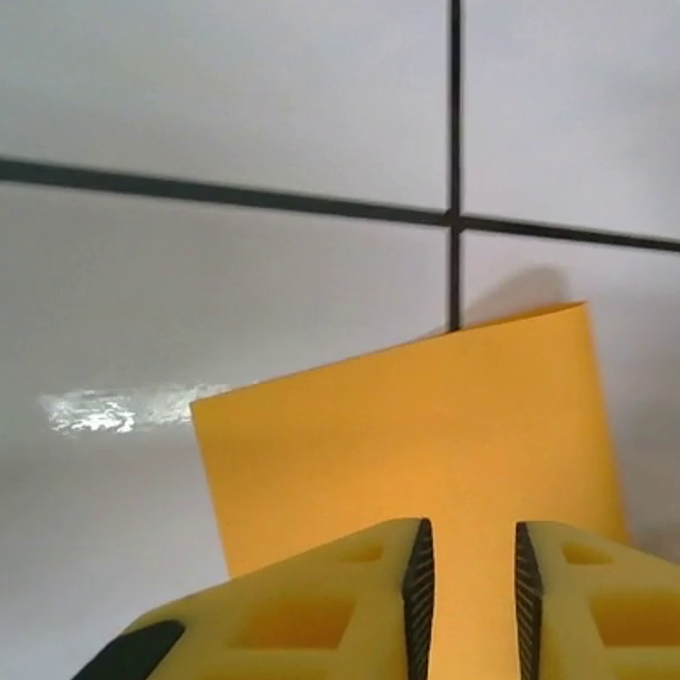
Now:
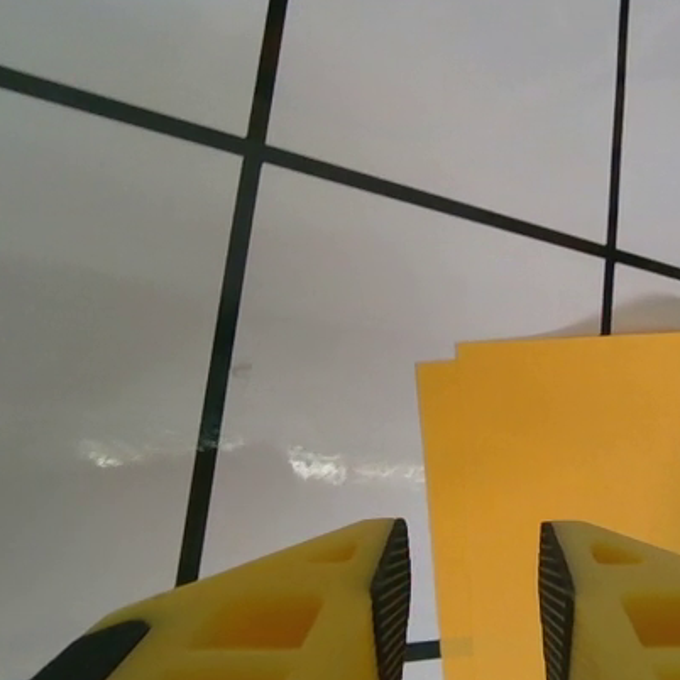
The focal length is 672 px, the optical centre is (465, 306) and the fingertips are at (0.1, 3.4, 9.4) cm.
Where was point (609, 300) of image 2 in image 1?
[457, 284]
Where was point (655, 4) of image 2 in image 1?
out of view
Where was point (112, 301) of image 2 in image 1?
out of view
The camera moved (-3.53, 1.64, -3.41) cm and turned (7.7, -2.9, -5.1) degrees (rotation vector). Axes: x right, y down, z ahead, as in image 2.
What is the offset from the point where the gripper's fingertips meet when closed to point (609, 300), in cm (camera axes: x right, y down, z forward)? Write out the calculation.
Same point in image 1: (457, 284)
Lens distortion: small
Without the rotation = (457, 284) rotated by (-7.7, 2.9, 5.1) degrees = (489, 375)
Parallax in x = 489 - 609 = -120 px
Pixels from centre = 489 - 465 = 24 px
Depth = (focal length * move right - pixels from centre * move ahead) / parallax = (672 * (-3.53) - 24 * (-3.41)) / (-120) = (-2372.16 - (-81.84)) / (-120) = -2290.32 / (-120) = 19.1 cm
Right of the camera = (x - centre x) * depth / focal length = (609 - 465) * 19.1 / 672 = 4.1 cm
Down from the camera = (y - centre y) * depth / focal length = (300 - 306) * 19.1 / 672 = -0.2 cm
From the fingertips = (right, down, depth) - fingertips = (4.1, -0.2, 19.1) - (0.1, 3.4, 9.4) = (4.0, -3.6, 9.7) cm
Between the fingers? no
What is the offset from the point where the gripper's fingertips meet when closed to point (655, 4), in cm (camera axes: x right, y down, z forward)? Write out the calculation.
Same point in image 1: out of view, so can't triangulate
Depth by eye: about 20.8 cm
Right of the camera: about 5.9 cm
Down from the camera: about -9.5 cm
From the fingertips = (right, down, depth) - fingertips = (5.9, -9.5, 20.8) - (0.1, 3.4, 9.4) = (5.8, -12.9, 11.4) cm
Between the fingers? no
